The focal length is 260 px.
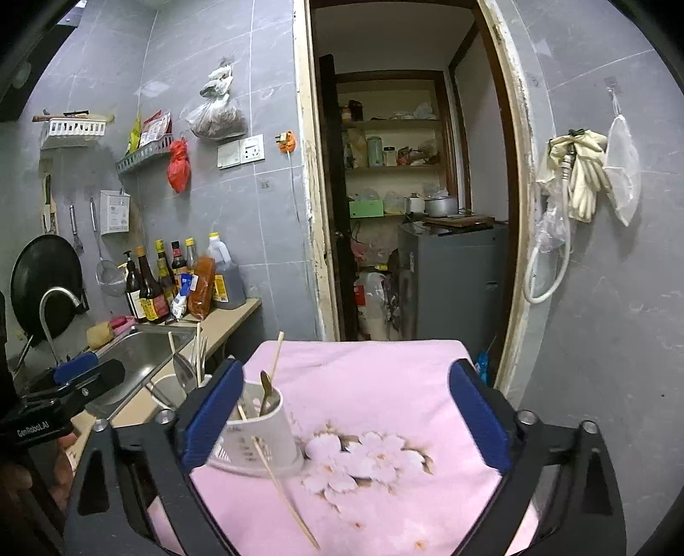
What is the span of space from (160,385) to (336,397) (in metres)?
0.28

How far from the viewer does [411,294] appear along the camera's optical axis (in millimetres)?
1363

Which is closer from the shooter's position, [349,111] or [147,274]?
[147,274]

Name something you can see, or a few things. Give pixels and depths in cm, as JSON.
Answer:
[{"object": "caddy", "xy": [257, 441], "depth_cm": 24.5}, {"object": "leaning chopstick", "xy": [283, 493], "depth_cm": 24.9}]

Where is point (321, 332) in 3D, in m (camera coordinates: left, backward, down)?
(0.079, -0.921, 0.153)

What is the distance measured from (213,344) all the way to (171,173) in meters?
0.59

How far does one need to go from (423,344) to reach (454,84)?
1948mm

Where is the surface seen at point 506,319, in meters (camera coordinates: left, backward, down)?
(-0.652, -0.908, 0.124)

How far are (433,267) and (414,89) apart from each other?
1626mm

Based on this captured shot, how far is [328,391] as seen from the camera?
1.435 ft

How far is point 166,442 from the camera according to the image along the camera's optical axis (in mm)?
53

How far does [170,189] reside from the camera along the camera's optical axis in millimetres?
788

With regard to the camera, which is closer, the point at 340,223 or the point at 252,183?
the point at 252,183

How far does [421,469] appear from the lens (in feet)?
0.89

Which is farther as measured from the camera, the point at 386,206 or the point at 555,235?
the point at 386,206

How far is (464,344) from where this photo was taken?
4.237ft

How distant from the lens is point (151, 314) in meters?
0.72

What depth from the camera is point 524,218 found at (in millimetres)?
716
